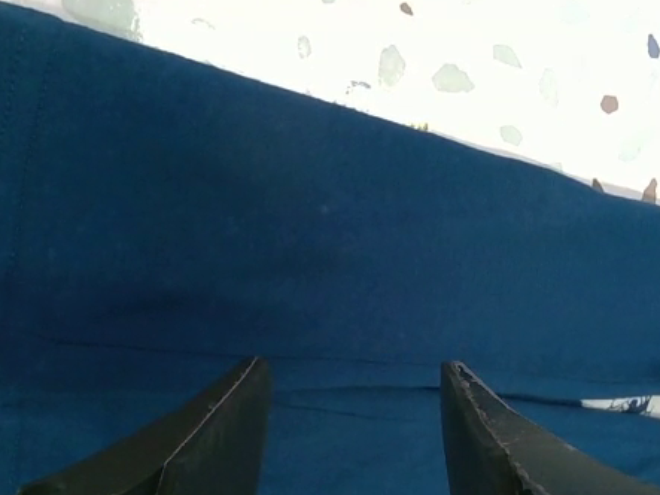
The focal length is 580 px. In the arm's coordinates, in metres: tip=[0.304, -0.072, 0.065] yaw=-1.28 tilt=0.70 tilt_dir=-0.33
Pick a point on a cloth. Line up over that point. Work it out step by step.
Cloth: pixel (347, 272)
Where the gripper would land: (291, 309)
Error right in the image: about 0.021 m
Error up in the image: about 0.009 m
Image right, in the arm's axes = (cos(yaw), sin(yaw)) = (cos(-1.28), sin(-1.28)) = (0.287, -0.958)
Image up, in the arm's axes = (-sin(yaw), cos(yaw)) = (0.958, 0.287)
Move = error right * image right + error up * image up = 0.021 * (0.287, -0.958) + 0.009 * (0.958, 0.287) = (0.015, -0.018) m
Target = tip + move = (0.304, -0.072) + (0.015, -0.018) = (0.319, -0.090) m
Distance to move = sqrt(0.015^2 + (-0.018)^2) = 0.023 m
Lined up already (within 0.02 m)? 0.023 >= 0.02, so no
